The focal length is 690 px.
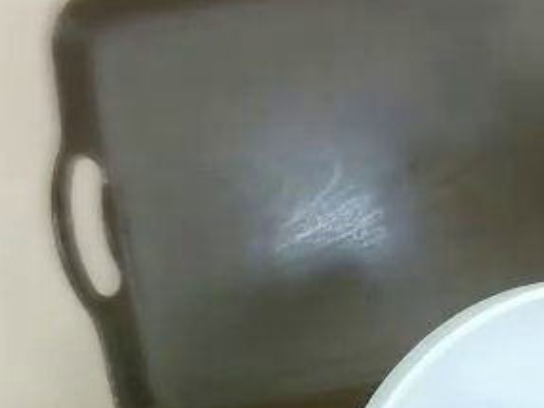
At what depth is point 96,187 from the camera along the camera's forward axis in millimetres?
405

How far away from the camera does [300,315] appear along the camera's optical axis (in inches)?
16.56

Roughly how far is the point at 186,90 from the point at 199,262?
10.4 centimetres

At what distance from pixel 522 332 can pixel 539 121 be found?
1.078 feet

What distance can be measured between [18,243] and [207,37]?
0.553 feet

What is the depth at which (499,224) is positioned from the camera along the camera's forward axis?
0.444m

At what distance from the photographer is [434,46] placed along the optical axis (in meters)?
0.437

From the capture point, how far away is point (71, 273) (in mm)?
398

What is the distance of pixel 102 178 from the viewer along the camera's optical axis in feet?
1.329

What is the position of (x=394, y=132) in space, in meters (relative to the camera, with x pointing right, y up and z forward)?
(0.077, 0.046, 0.432)

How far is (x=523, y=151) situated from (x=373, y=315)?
0.153m

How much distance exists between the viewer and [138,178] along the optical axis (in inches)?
16.08

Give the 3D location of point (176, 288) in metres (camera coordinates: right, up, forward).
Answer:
(-0.057, -0.050, 0.408)

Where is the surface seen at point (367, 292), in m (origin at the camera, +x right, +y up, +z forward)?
(0.060, -0.055, 0.428)

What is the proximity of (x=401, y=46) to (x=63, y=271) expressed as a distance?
0.253m

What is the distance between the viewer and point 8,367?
398mm

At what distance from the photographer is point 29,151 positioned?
402mm

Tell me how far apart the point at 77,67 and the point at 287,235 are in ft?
0.537
